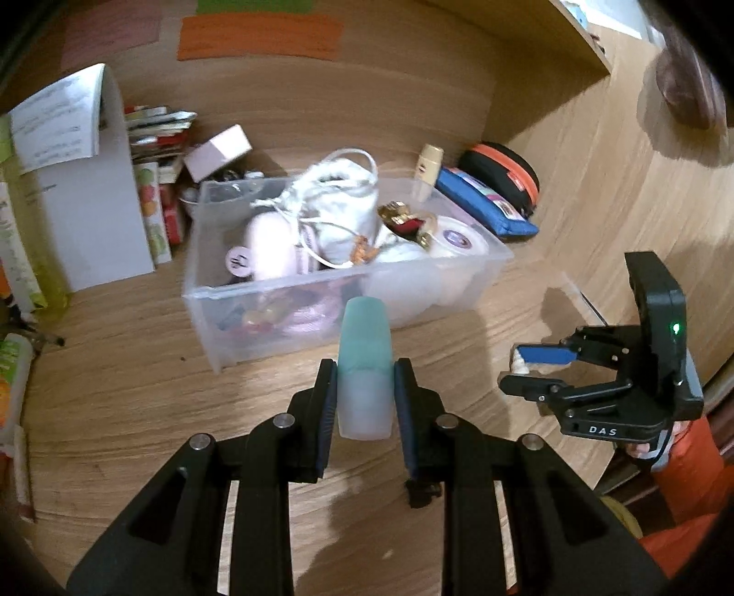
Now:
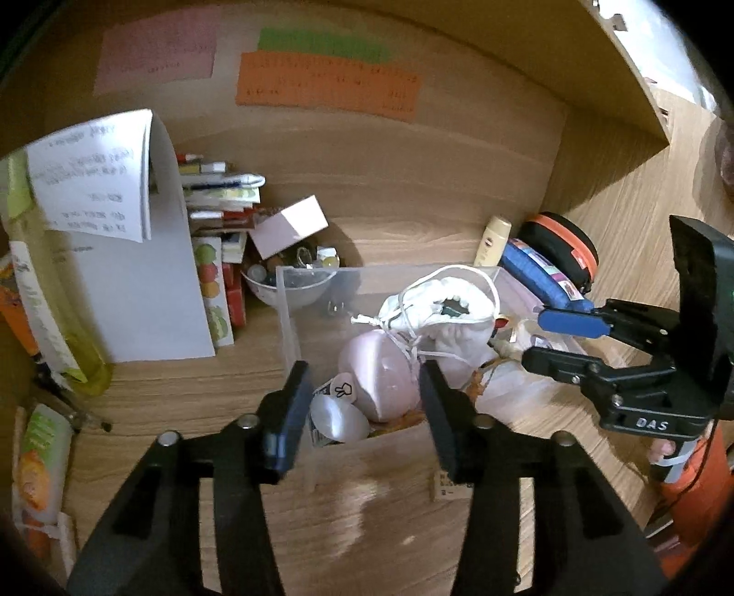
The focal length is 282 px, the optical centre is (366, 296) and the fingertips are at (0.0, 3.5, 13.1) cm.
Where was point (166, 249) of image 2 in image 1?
[112, 178]
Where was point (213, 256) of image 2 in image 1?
[151, 178]
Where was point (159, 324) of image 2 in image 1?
[108, 246]
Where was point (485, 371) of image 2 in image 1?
[383, 249]
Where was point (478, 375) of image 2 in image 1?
[369, 246]
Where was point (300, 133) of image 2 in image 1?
[232, 78]
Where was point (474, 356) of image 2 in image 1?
[356, 223]
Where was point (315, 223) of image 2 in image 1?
[240, 147]
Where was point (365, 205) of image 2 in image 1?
[295, 136]
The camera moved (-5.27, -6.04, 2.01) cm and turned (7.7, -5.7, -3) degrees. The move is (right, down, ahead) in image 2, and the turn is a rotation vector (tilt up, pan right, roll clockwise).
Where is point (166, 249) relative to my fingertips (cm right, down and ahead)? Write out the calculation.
In image 1: (112, 178)
Lens distortion: too large to triangulate
Depth by eye ≈ 16.4 cm
Right of the camera ≈ -14.4 cm
Down from the camera ≈ -3.4 cm
Offset = (right, down, depth) - fingertips = (-14.4, -3.4, 16.4) - (0.0, 3.5, 13.1) = (-14.4, -6.9, 3.3) cm
Is that point where the fingertips would close? no
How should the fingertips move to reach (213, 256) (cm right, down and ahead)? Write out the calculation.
In image 1: (151, 178)
Lens distortion: too large to triangulate
Depth by eye ≈ 20.3 cm
Right of the camera ≈ -12.4 cm
Down from the camera ≈ -3.2 cm
Offset = (right, down, depth) - fingertips = (-12.4, -3.2, 20.3) - (0.0, 3.5, 13.1) = (-12.4, -6.7, 7.2) cm
Is that point where the fingertips would close? no
